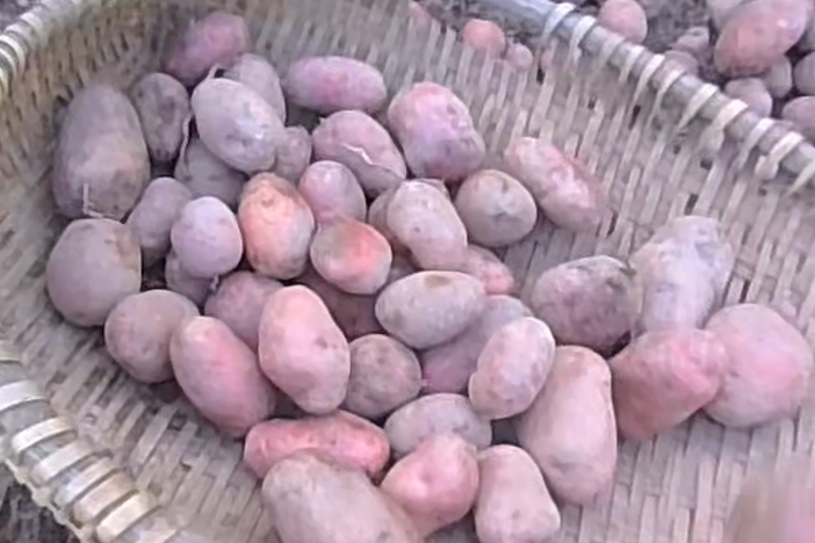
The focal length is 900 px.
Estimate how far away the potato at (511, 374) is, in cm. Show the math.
Edges: (540, 319), (484, 419)
Physical size ≈ 6.1 cm
Size in the image = √((540 − 484)² + (419 − 319)²) = 115 px
Depth = focal length × physical size / size in the image = 900 × 6.1 / 115 = 47.7 cm
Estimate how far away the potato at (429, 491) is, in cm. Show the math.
Edges: (403, 513), (475, 448)
Physical size ≈ 4.9 cm
Size in the image = √((475 − 403)² + (513 − 448)²) = 97 px
Depth = focal length × physical size / size in the image = 900 × 4.9 / 97 = 45.5 cm
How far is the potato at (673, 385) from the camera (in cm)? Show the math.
Edges: (611, 380), (722, 380)
Physical size ≈ 6.1 cm
Size in the image = 722 − 611 = 111 px
Depth = focal length × physical size / size in the image = 900 × 6.1 / 111 = 49.5 cm
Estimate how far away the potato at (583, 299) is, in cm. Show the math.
Edges: (528, 305), (637, 305)
Physical size ≈ 6.2 cm
Size in the image = 637 − 528 = 109 px
Depth = focal length × physical size / size in the image = 900 × 6.2 / 109 = 51.2 cm
